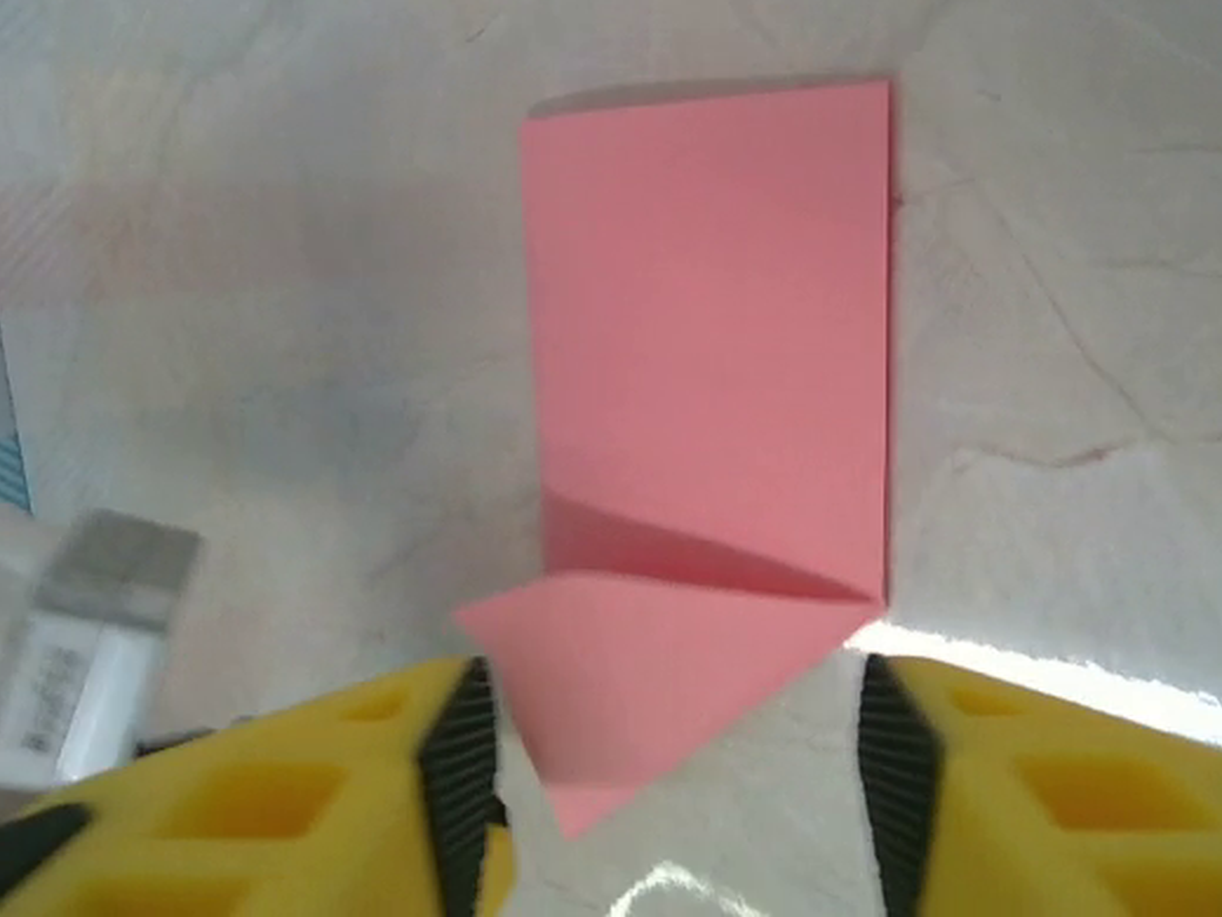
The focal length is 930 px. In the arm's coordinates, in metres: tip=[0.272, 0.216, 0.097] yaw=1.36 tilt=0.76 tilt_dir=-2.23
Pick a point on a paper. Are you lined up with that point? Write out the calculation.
Paper: at (710, 241)
Going straight down, the gripper lands at: (1010, 495)
Error right in the image ≈ -0.065 m
Error up in the image ≈ 0.043 m
Image right, in the arm's axes = (cos(yaw), sin(yaw)) = (cos(1.36), sin(1.36)) = (0.209, 0.978)
Image up, in the arm's axes = (-sin(yaw), cos(yaw)) = (-0.978, 0.209)
Move = error right · image right + error up · image up = -0.065 · (0.209, 0.978) + 0.043 · (-0.978, 0.209) = (-0.056, -0.055) m
New position = tip + move = (0.272, 0.216) + (-0.056, -0.055) = (0.216, 0.161) m
Distance to move = √((-0.056)² + (-0.055)²) = 0.078 m
Lined up (within 0.02 m)? 0.078 ≥ 0.02, so no
